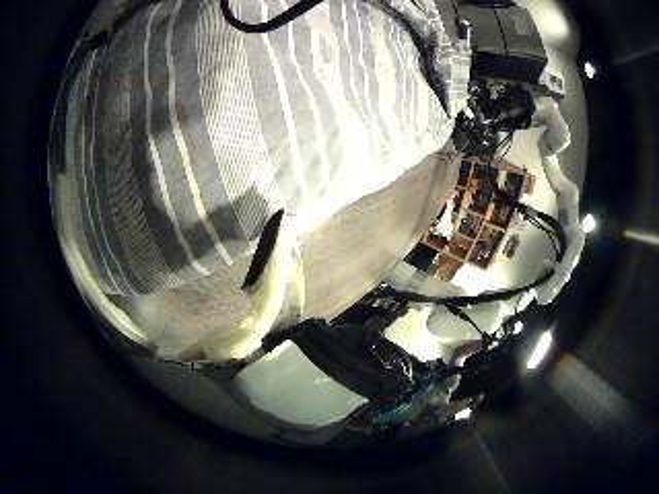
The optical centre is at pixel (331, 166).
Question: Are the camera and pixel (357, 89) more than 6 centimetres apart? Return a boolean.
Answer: True

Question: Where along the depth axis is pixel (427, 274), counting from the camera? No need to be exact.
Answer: Roughly 36 centimetres.

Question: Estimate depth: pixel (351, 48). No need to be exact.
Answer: Looks like 9 centimetres.

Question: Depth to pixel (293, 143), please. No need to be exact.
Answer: Its depth is about 7 centimetres.

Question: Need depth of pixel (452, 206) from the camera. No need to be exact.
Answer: It's 142 centimetres away.

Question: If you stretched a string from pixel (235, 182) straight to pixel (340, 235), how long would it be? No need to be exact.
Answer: It comes to 13 centimetres.

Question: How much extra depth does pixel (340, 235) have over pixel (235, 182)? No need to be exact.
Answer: The gap is 10 centimetres.

